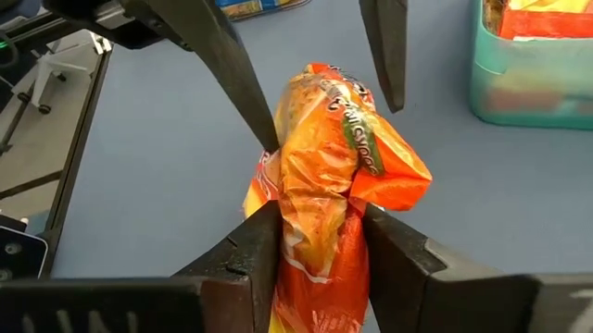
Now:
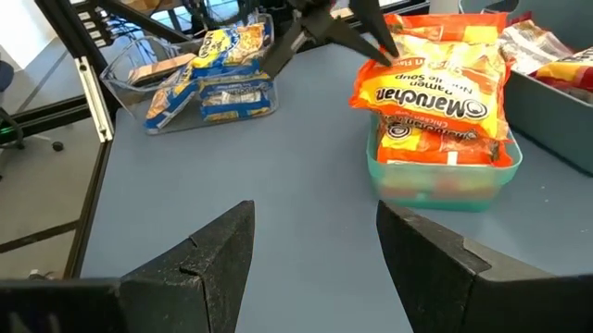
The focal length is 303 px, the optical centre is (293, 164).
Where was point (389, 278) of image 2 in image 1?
[503, 242]
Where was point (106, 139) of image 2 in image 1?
[104, 50]
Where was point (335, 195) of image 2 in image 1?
[405, 109]
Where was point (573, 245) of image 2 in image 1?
out of view
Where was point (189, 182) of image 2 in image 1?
[197, 97]
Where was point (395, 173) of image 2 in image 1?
[524, 64]
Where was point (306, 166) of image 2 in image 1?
[357, 68]
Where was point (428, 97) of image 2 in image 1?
out of view
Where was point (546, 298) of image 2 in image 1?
on the gripper
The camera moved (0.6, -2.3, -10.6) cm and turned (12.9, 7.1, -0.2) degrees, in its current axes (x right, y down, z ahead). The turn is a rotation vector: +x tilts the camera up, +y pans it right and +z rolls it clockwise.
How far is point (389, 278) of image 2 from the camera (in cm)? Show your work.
In image 1: (503, 242)
Lens distortion: small
Corrected for the turn = (503, 242) rotated by (-12.9, -7.1, 0.2) degrees = (466, 312)
Disparity in x = 466 − 389 = 77 px
Pixels from centre = 466 − 293 = 173 px
Depth = (focal length × move right − pixels from centre × move ahead) / disparity = (303 × 0.6 − 173 × (-10.6)) / 77 = (181.8 − (-1833.8)) / 77 = 2015.6 / 77 = 26.2 cm
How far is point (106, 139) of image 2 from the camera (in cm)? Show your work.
In image 1: (104, 50)
Lens distortion: small
Corrected for the turn = (104, 50) rotated by (-12.9, -7.1, 0.2) degrees = (61, 116)
Disparity in x = 61 − 106 = -45 px
Pixels from centre = 61 − 293 = -232 px
Depth = (focal length × move right − pixels from centre × move ahead) / disparity = (303 × 0.6 − (-232) × (-10.6)) / (-45) = (181.8 − 2459.2) / (-45) = -2277.4 / (-45) = 50.6 cm
